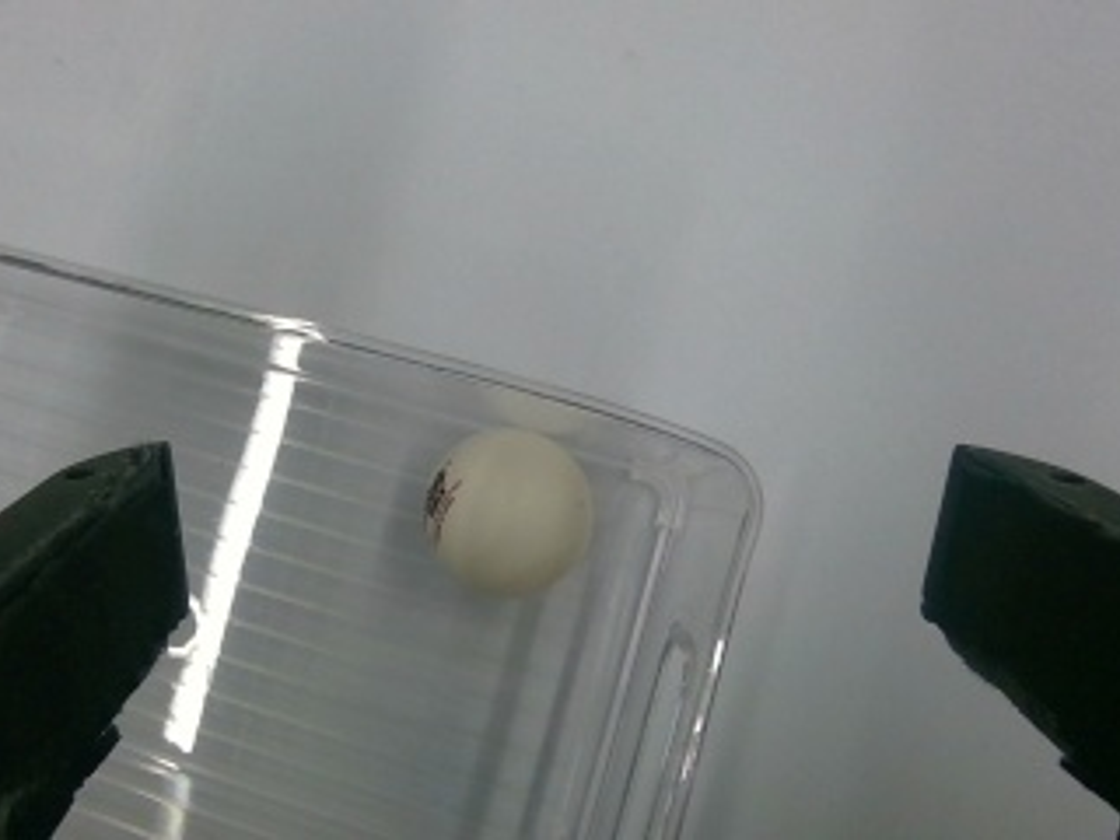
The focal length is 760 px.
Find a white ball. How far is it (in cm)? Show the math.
Position in the image: (509, 516)
Endpoints: (428, 512), (589, 512)
Size in the image = 589 - 428 = 161 px
Real size ≈ 3.7 cm
Depth = focal length × real size / size in the image = 760 × 3.7 / 161 = 17.5 cm
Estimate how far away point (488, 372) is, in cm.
21.8
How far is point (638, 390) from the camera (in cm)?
21.4
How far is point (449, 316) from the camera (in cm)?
22.0
